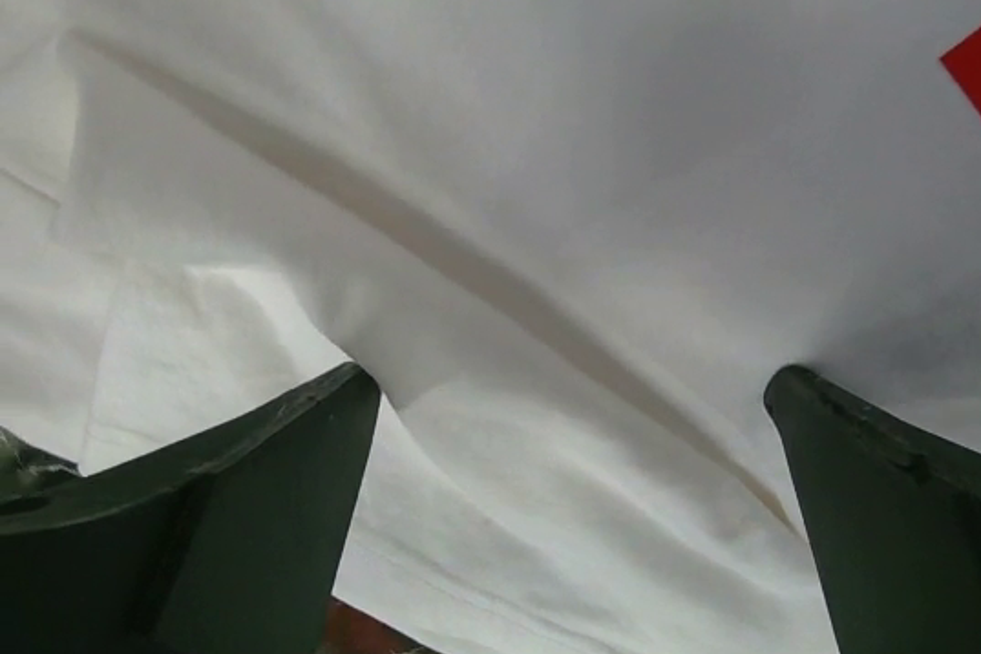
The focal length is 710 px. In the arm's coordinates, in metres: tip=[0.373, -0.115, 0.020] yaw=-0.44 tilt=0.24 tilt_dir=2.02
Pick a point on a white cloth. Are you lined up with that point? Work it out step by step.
White cloth: pixel (594, 139)
Where the gripper would land: (578, 383)
Gap right in the picture ≈ 0.001 m
Gap up in the picture ≈ 0.051 m
Picture right, in the arm's axes = (cos(yaw), sin(yaw)) = (cos(-0.44), sin(-0.44)) = (0.905, -0.426)
Picture up, in the arm's axes = (-sin(yaw), cos(yaw)) = (0.426, 0.905)
Move = gap right × picture right + gap up × picture up = 0.001 × (0.905, -0.426) + 0.051 × (0.426, 0.905) = (0.023, 0.046) m
New position = tip + move = (0.373, -0.115) + (0.023, 0.046) = (0.396, -0.069) m
Distance to move = √(0.023² + 0.046²) = 0.051 m
Lined up (within 0.02 m)? 0.051 ≥ 0.02, so no
